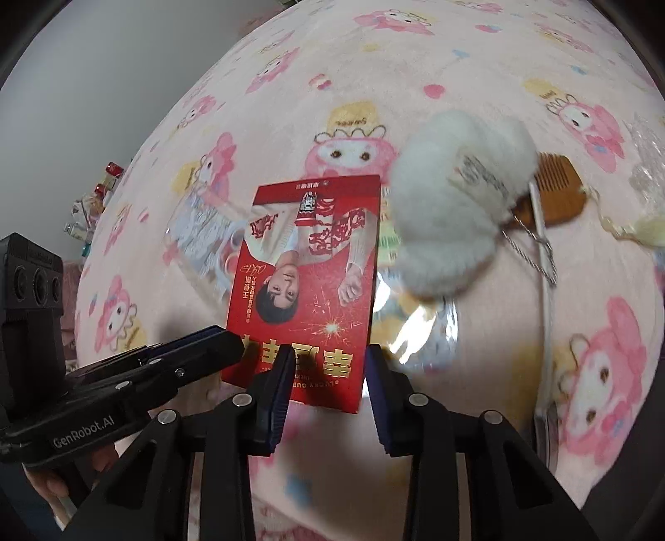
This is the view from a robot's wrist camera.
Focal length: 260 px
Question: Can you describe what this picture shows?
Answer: A black robot gripper reaches toward a red packet printed with a person, which lies on a cartoon-patterned cloth beside a fluffy white item, a wooden comb and a metal utensil.

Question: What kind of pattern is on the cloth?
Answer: The pale cloth is printed with pink cartoon characters.

Question: Can you tell how far the fluffy white pompom at (457, 212) is from the camera, in millimetres?
Answer: about 97 millimeters

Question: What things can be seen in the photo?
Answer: Red packet, fluffy white item, wooden comb, metal utensil, clear plastic packages, patterned cloth, black gripper

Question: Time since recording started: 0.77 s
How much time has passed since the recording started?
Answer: 0.77 s

